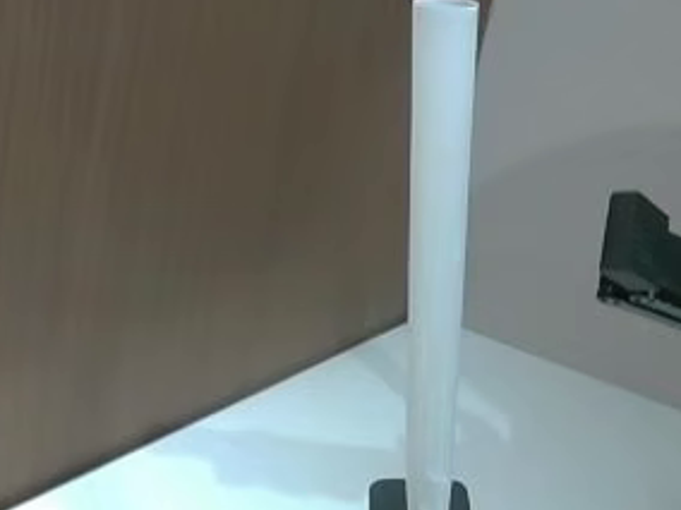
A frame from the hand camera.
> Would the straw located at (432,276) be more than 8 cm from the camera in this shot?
yes
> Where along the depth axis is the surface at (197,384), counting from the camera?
approx. 58.4 cm
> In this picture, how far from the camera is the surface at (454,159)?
approx. 13.5 cm
